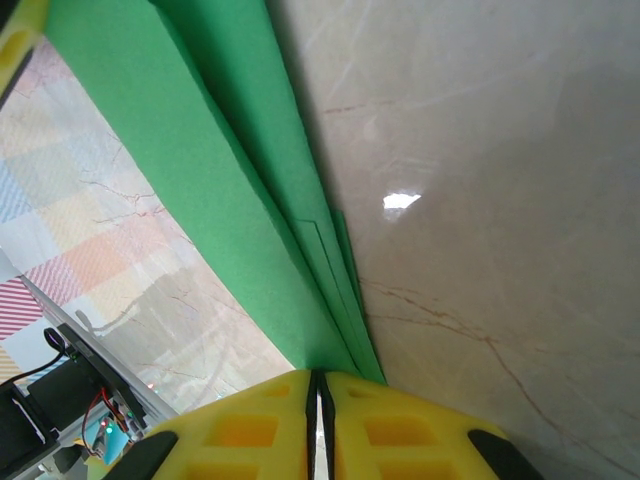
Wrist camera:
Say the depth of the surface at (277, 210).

About 6.8 cm

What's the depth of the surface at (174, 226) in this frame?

About 10.9 cm

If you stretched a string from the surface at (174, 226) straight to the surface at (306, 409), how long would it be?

About 6.3 cm

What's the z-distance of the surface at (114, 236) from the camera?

About 15.4 cm

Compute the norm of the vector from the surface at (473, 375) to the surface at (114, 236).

About 14.1 cm

